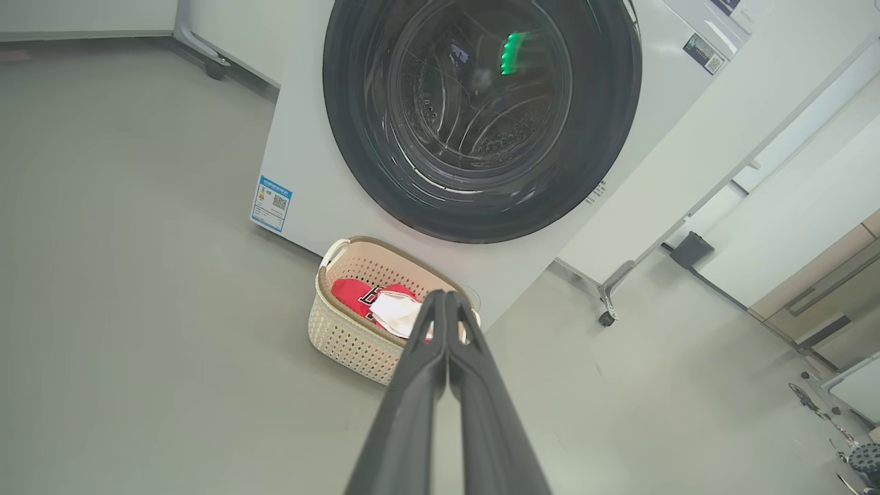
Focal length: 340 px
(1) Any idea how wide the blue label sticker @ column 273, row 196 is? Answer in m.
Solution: approximately 0.066 m
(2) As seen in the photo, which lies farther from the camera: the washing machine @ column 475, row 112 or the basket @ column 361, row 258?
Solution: the basket
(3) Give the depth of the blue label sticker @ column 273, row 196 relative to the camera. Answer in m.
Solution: approximately 0.634 m
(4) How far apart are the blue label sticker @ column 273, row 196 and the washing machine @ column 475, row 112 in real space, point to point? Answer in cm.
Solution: approximately 40.4 cm
